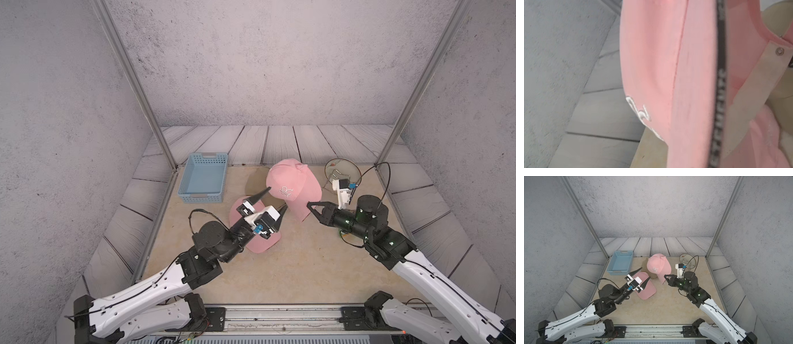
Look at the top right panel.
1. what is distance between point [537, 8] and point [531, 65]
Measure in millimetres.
~156 mm.
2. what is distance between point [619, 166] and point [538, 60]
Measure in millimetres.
~393 mm.
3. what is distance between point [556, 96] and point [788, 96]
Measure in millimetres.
~614 mm.
